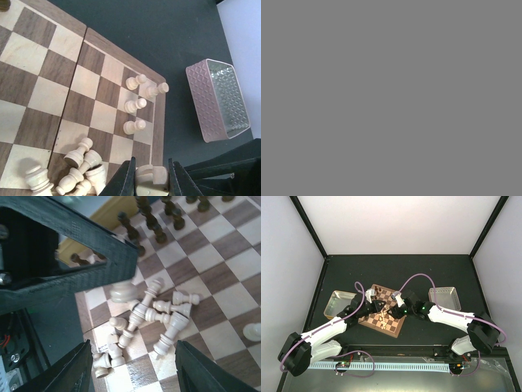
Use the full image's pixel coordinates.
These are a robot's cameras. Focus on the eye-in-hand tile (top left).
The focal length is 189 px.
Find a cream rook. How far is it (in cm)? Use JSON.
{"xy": [151, 178], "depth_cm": 7.2}
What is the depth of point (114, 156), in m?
0.20
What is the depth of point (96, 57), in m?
0.22
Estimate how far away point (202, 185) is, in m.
0.16
